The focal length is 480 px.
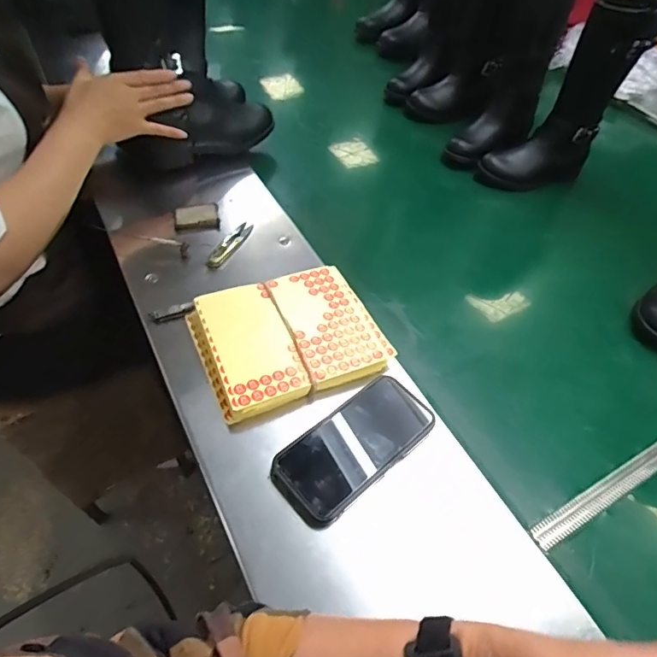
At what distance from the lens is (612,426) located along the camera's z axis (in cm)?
54.3

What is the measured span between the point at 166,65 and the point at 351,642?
745mm

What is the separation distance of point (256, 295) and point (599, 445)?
0.426 m

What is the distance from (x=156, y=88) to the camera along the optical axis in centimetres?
70.4

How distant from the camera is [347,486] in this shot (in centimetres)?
44.1

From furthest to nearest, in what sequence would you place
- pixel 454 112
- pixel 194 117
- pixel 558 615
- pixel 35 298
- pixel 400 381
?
1. pixel 454 112
2. pixel 194 117
3. pixel 35 298
4. pixel 400 381
5. pixel 558 615

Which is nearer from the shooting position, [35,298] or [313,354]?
[313,354]

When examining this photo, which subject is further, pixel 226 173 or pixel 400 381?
pixel 226 173

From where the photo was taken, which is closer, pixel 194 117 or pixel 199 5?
pixel 199 5

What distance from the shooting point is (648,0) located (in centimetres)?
65.0

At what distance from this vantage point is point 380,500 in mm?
465

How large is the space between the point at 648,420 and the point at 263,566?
0.461m

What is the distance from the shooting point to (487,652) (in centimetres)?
29.5

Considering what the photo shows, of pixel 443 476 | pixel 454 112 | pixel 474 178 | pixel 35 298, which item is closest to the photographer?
pixel 443 476

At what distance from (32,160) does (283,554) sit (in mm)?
554

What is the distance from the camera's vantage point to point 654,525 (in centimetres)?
48.9

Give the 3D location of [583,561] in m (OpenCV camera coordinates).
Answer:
(0.246, 0.225, 0.463)

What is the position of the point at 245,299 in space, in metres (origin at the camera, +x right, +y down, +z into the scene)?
(-0.098, -0.034, 0.568)

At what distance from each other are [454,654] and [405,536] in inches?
5.97

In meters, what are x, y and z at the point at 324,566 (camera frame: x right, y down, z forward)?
(-0.004, 0.208, 0.420)

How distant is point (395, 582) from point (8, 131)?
0.629 metres

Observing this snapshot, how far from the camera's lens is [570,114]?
2.483 feet

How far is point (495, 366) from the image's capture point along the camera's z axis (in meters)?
0.589
